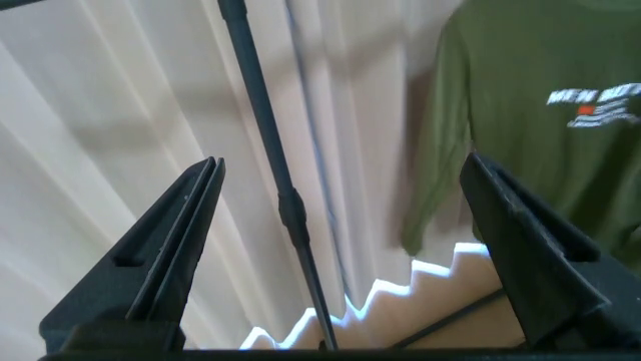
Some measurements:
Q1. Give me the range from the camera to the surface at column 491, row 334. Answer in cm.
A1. ~99.0 centimetres

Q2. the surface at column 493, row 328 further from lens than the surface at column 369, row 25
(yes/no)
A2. yes

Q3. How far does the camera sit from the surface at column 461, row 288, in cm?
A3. ~111.1 centimetres

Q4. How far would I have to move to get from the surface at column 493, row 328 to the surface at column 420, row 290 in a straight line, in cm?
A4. ~23.9 centimetres

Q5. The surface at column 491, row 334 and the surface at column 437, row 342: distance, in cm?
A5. ~16.4 centimetres

